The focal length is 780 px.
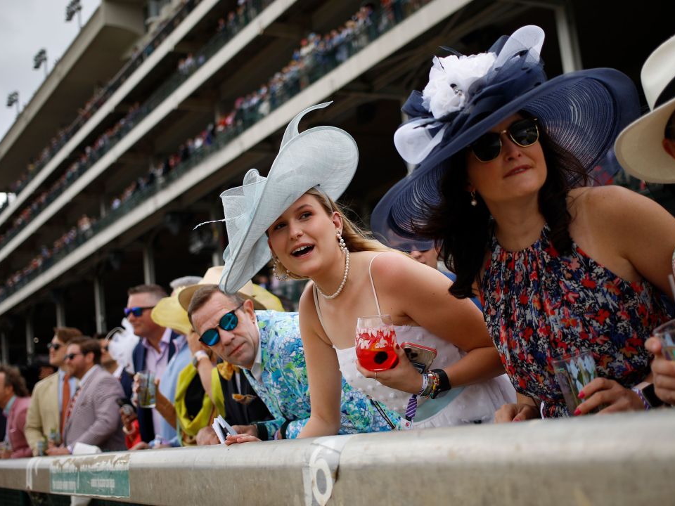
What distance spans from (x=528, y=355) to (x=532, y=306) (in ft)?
0.57

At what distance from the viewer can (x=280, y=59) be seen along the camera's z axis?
25.3m

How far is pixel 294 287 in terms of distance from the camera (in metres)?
19.4

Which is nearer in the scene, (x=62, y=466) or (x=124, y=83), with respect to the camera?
(x=62, y=466)

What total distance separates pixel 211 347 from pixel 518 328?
2.15 meters

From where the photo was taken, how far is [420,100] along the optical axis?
2.86 m

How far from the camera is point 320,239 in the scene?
125 inches

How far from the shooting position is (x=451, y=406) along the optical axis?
125 inches

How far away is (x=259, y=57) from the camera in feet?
85.1

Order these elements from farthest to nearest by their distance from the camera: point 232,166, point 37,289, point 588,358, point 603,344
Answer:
point 37,289, point 232,166, point 603,344, point 588,358

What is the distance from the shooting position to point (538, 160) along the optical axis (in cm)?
265

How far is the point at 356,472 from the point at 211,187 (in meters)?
25.6

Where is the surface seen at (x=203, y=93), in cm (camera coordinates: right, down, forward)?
(-479, -570, 2804)

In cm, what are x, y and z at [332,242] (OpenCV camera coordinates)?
(-2, -4, 320)

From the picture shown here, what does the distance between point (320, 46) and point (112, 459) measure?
17.7 meters

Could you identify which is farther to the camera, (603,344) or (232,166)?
(232,166)

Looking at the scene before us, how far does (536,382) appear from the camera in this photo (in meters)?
2.65

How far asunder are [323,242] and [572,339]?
1103mm

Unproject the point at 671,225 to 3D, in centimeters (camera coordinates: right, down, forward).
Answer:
(102, -8, 236)

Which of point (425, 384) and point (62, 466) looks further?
point (62, 466)

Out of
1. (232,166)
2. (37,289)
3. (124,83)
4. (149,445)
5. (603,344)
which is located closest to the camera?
(603,344)

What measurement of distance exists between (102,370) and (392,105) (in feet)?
51.1

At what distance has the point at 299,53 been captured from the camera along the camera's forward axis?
20923 millimetres
